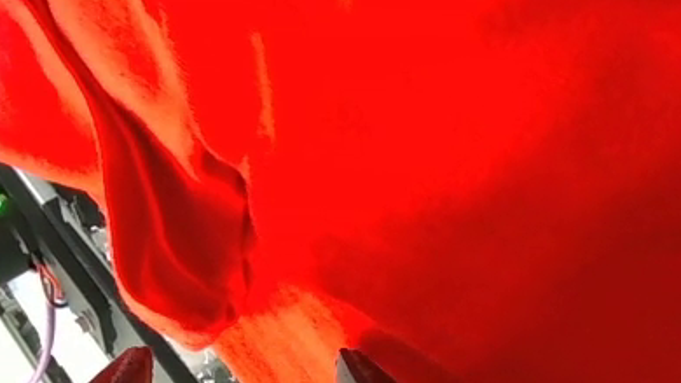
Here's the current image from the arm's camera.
The Euclidean distance from the gripper fingertips to the red cloth located at x=446, y=111 is 8 cm.
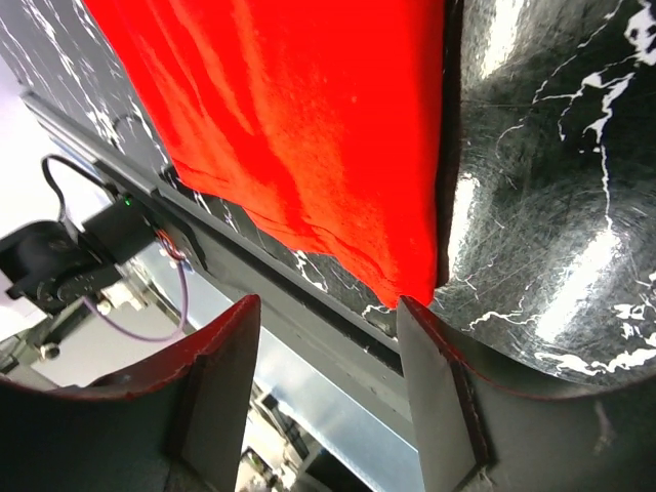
The Euclidean distance from the gripper fingertips to the red cloth located at x=292, y=108 is 8 cm.
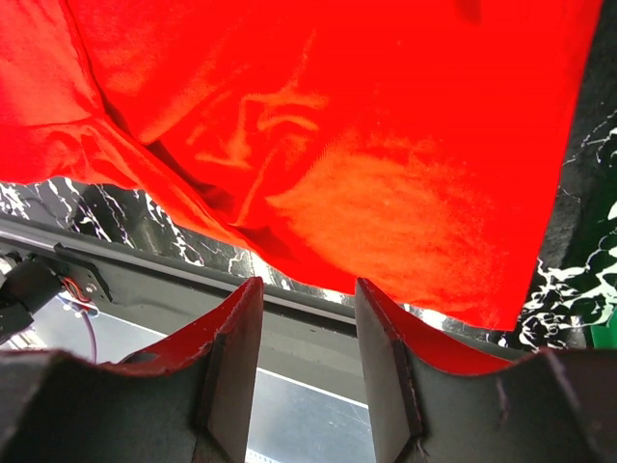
The Euclidean distance from the gripper fingertips to the red cloth located at x=376, y=140 is 12 cm.
